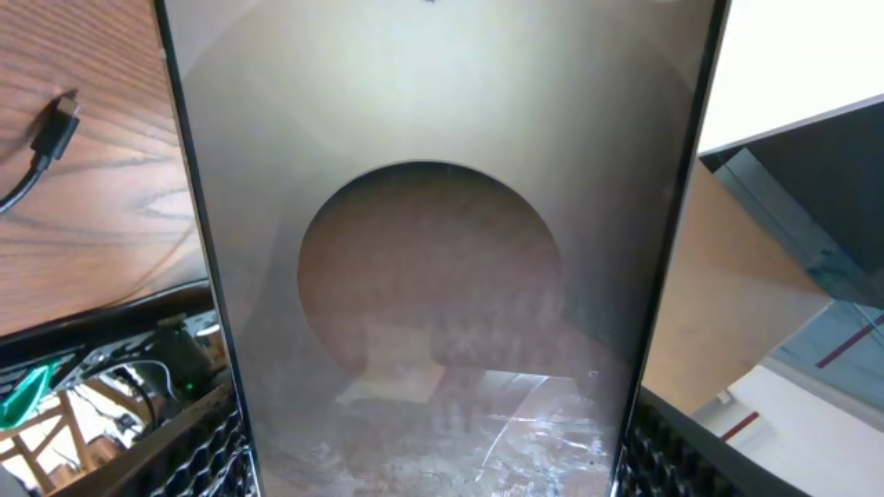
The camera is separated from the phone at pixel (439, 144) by 0.071 metres.
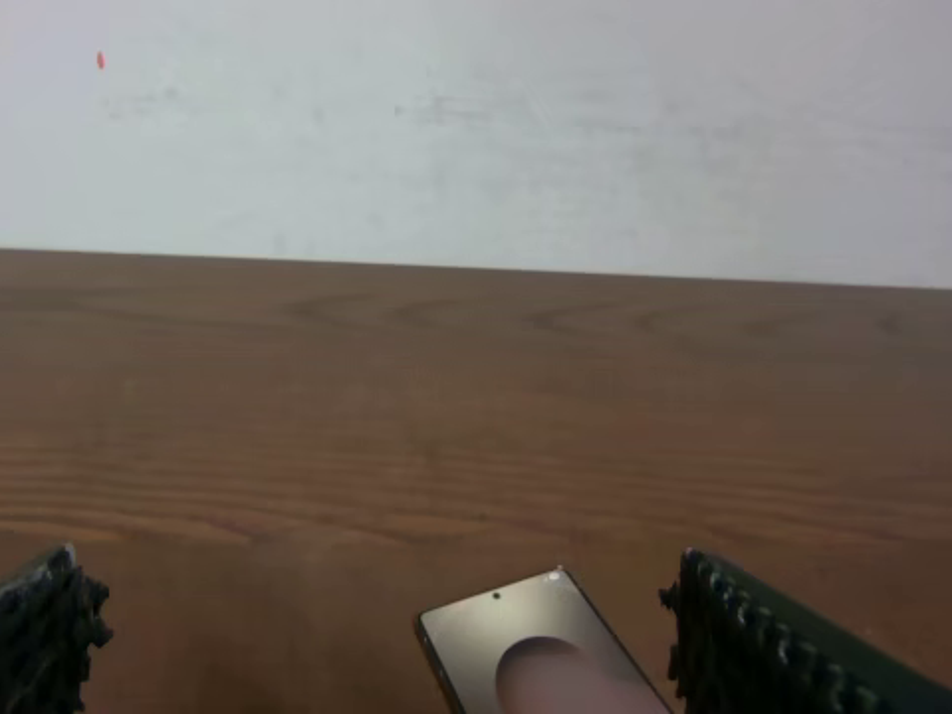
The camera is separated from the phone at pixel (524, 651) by 0.266 metres.
